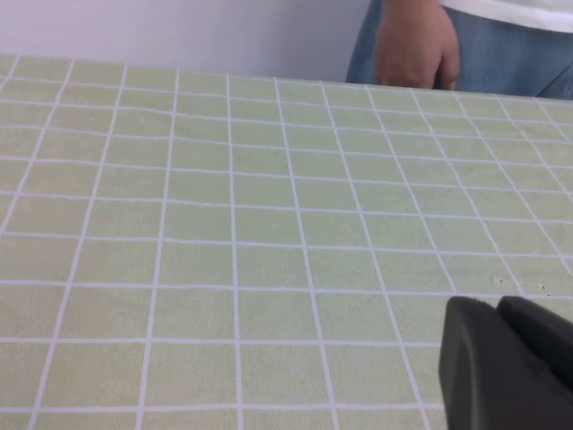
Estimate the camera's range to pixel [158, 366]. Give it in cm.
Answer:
32.8 cm
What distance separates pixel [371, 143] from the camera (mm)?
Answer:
548 mm
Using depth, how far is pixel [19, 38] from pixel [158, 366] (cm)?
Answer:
66.6 cm
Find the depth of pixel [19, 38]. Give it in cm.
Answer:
79.6 cm
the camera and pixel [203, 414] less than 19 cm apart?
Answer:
nope
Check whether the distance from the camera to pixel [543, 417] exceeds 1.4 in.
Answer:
yep
